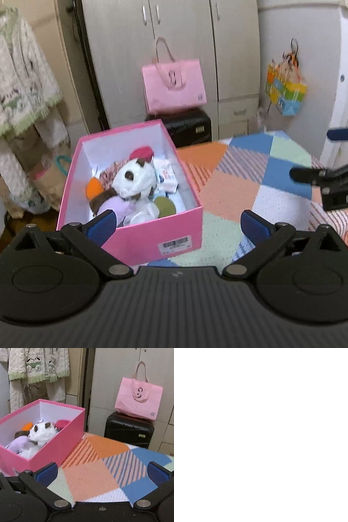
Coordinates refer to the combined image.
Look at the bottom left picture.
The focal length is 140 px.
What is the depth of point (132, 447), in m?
0.496
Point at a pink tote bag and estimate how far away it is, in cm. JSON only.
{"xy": [139, 399], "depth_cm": 95.9}
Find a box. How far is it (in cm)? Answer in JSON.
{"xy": [59, 436], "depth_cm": 32.9}
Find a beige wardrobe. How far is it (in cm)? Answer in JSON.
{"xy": [160, 349], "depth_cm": 84.4}
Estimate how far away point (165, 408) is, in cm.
105.1
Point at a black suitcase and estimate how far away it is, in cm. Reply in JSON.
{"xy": [128, 429], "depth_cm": 97.0}
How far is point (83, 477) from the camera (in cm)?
35.0
